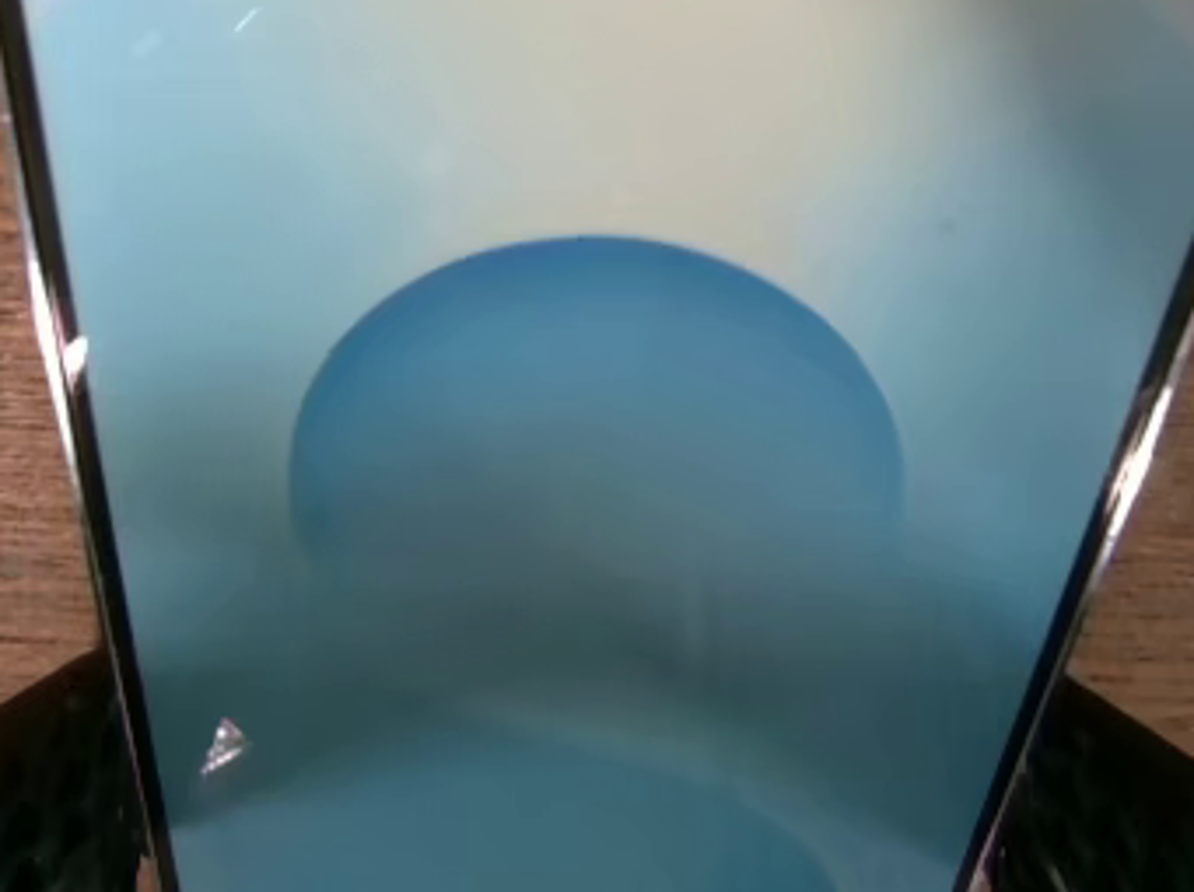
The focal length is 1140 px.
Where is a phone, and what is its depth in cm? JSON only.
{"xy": [642, 99], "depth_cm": 6.1}
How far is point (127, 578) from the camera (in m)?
0.076
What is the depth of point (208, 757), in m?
0.084
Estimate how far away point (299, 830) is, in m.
0.087
